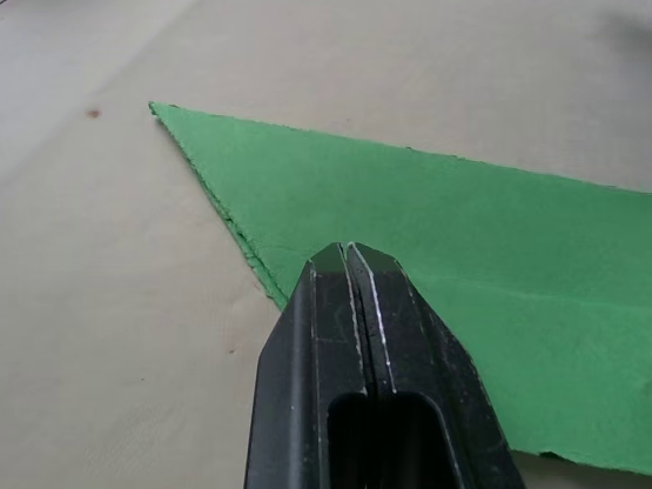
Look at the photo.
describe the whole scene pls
A black gripper with its jaws together reaches in from the bottom of the view. Below it, a flat green piece with a pointed corner and rough edges runs off the right side. The surface underneath is pale beige-grey with a few small marks.

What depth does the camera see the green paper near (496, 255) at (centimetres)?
11.2 centimeters

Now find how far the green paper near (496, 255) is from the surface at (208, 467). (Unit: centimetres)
7.7 centimeters

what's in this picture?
A closed black gripper is over a flat piece of green paper or card lying on a pale surface.

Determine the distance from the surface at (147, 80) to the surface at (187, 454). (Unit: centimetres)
10.3 centimeters

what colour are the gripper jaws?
Black

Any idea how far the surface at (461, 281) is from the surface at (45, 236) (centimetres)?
9.6 centimeters

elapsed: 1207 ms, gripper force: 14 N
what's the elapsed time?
1207 ms

